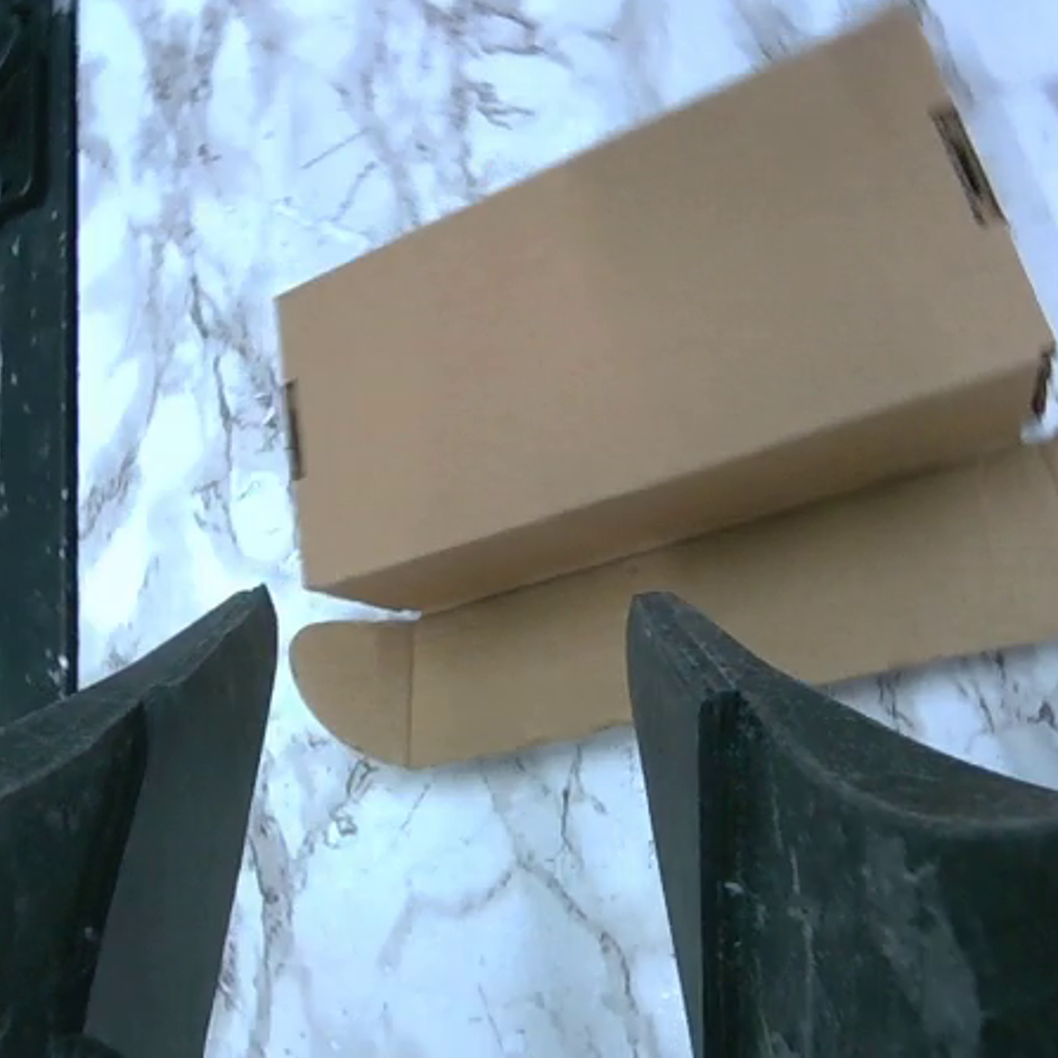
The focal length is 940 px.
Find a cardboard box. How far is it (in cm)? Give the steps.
Location: (758, 306)
Endpoints: (298, 501), (996, 209)
Size in pixels = sqrt((996 - 298)**2 + (501 - 209)**2) = 757 px
Real size ~ 17.9 cm
Depth = focal length * real size / size in pixels = 940 * 17.9 / 757 = 22.2 cm
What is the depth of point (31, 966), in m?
0.068
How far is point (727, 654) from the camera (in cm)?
11.1
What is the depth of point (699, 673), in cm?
10.6
